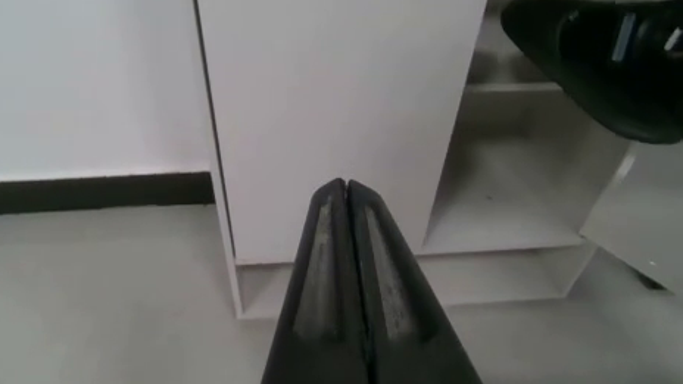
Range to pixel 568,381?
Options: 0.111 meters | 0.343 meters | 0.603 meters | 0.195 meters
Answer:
0.603 meters
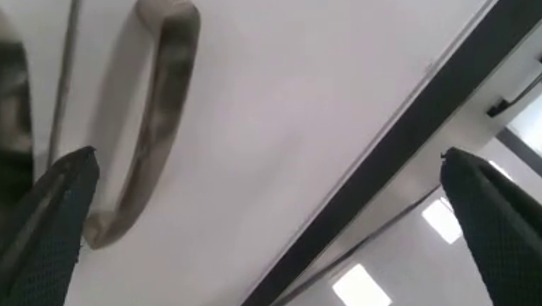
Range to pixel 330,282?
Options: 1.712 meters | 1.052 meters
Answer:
1.052 meters
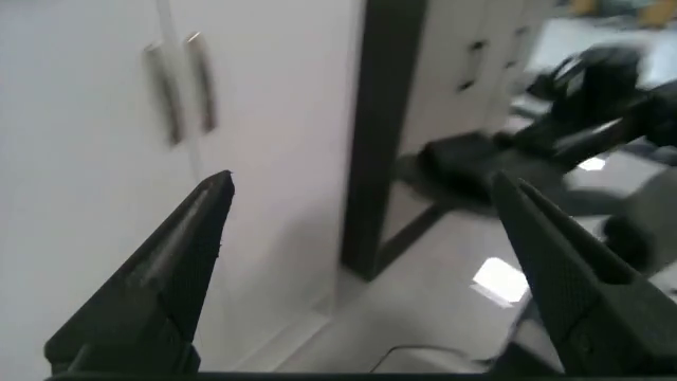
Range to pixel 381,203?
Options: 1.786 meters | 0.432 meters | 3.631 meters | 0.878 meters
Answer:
0.878 meters
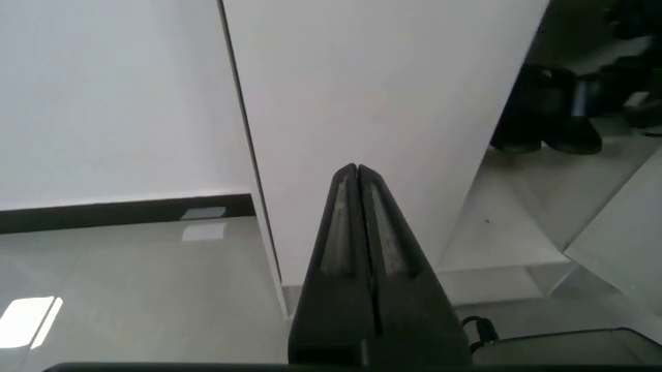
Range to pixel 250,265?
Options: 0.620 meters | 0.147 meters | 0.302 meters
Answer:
0.620 meters
